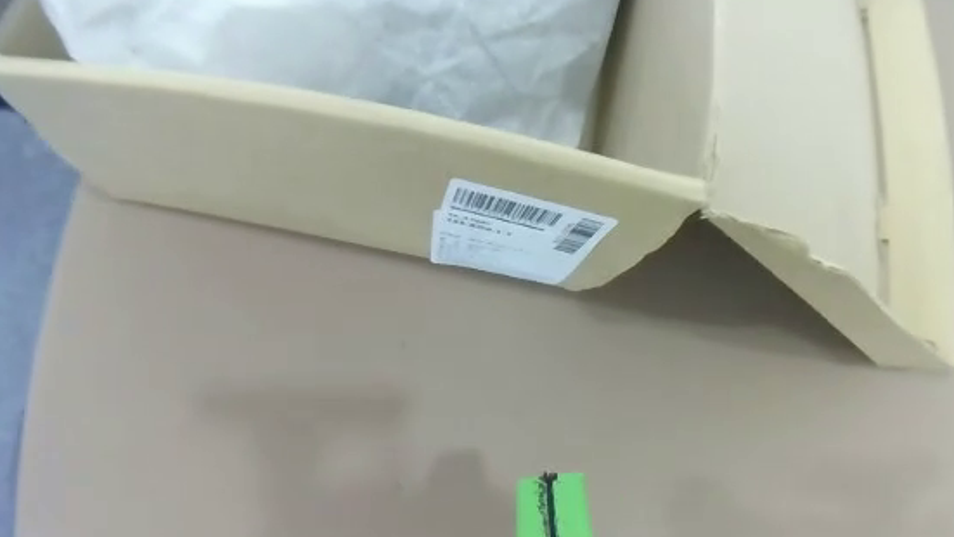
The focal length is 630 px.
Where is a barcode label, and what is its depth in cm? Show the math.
Location: (523, 224)
Endpoints: (434, 217), (592, 257)
Size in pixels = sqrt((592 - 434)**2 + (257 - 217)**2) = 163 px
Actual size ~ 5.3 cm
Depth = focal length * actual size / size in pixels = 630 * 5.3 / 163 = 20.5 cm
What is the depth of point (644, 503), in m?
0.263
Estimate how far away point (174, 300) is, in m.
0.236
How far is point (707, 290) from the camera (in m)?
0.286
